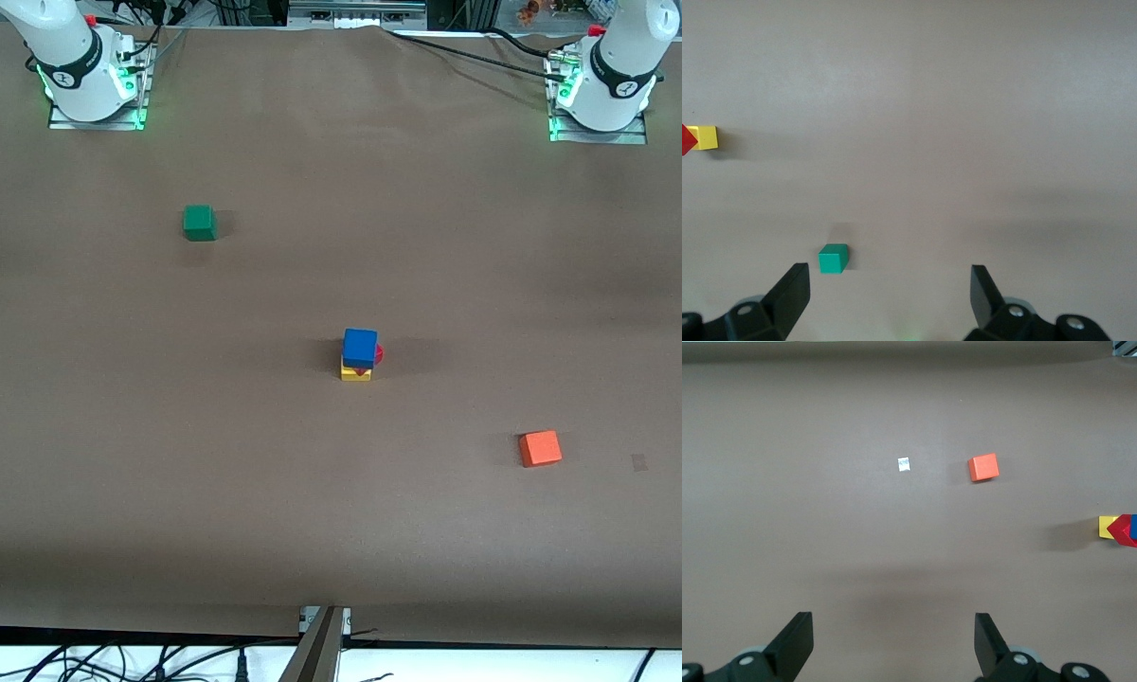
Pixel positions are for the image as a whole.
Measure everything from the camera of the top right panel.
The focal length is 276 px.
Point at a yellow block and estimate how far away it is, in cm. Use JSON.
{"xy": [707, 138], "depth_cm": 59.1}
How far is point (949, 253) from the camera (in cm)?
62.9
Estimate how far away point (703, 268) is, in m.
0.690
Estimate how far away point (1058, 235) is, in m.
0.599
